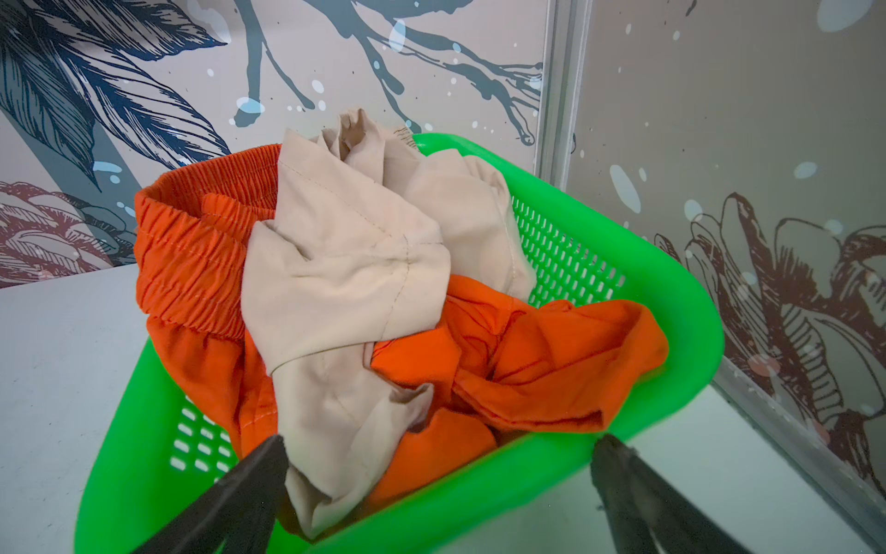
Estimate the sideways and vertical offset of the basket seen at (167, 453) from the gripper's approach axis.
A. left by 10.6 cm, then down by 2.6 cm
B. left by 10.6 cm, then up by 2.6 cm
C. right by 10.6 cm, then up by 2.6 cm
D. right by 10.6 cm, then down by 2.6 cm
A.
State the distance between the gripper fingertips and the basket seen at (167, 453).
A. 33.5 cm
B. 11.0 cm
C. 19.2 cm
B.
